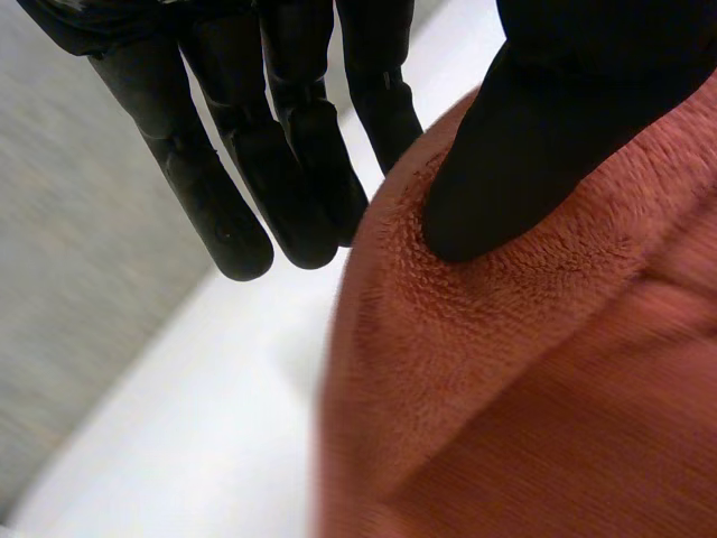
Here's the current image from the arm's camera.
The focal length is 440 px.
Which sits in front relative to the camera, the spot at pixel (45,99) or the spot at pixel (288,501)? Of the spot at pixel (45,99) and the spot at pixel (288,501), the lower depth value goes to the spot at pixel (288,501).
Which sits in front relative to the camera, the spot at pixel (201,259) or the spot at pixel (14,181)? Of the spot at pixel (201,259) and the spot at pixel (14,181), the lower depth value goes to the spot at pixel (14,181).
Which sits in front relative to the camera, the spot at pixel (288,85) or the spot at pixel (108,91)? Of the spot at pixel (288,85) and the spot at pixel (108,91), the lower depth value goes to the spot at pixel (288,85).
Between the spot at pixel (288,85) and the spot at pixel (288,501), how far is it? The estimated distance from the spot at pixel (288,85) to the spot at pixel (288,501) is 22.5 cm.
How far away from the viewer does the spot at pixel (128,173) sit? The image puts the spot at pixel (128,173) at a depth of 46.5 cm.
